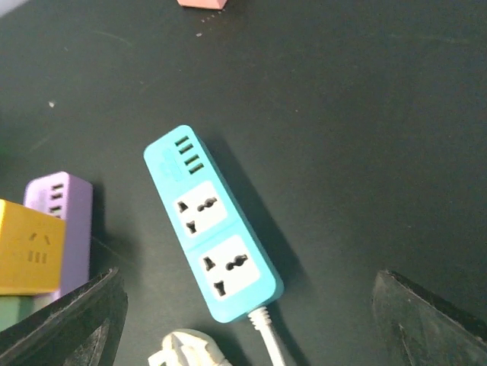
Which of the yellow cube at pixel [31, 234] or the plug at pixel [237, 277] does not have the other one to its left, from the camera's view? the yellow cube
If the aim is to nudge the yellow cube at pixel [31, 234] so it ends up nearer the plug, should the gripper contact the yellow cube at pixel [31, 234] on its left or right side from the camera's perspective? left
